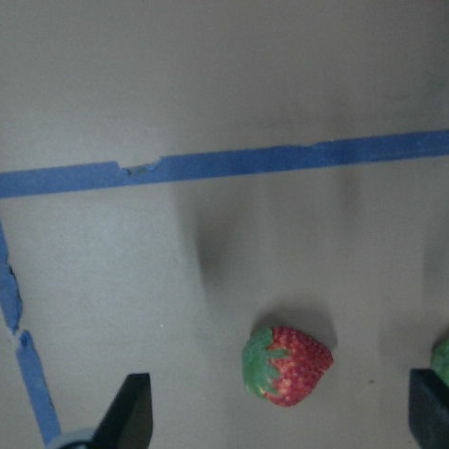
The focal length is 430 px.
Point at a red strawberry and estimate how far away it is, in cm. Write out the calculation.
Pixel: (285, 362)
Edge pixels: (245, 346), (317, 382)
Apparent size = √((317 − 245)² + (382 − 346)²) = 80 px
Real size ≈ 3.2 cm
Distance from the camera = focal length × real size ÷ apparent size = 430 × 3.2 ÷ 80 = 17.2 cm
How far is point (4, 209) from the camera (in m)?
0.166
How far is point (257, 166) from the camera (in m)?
0.164
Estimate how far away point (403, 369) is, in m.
0.197
